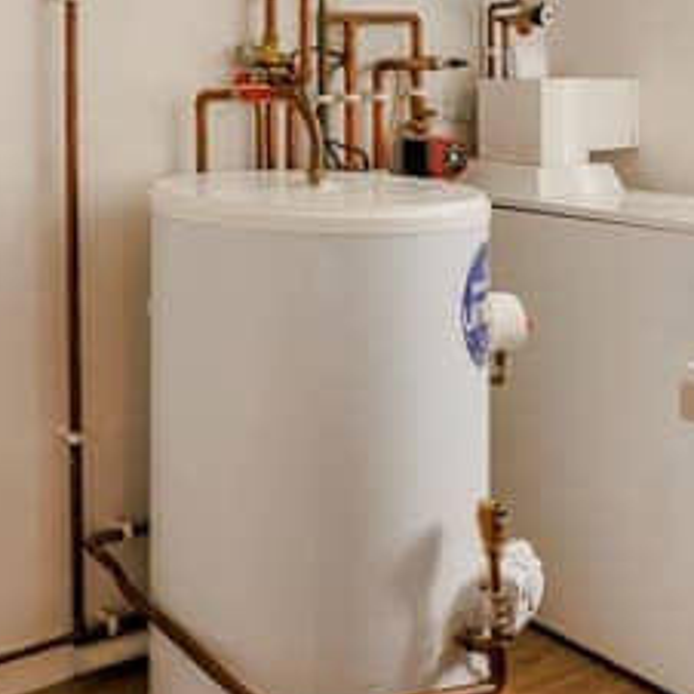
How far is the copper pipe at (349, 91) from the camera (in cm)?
261.1
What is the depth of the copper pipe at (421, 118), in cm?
264.1
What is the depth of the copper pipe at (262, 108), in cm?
242.0
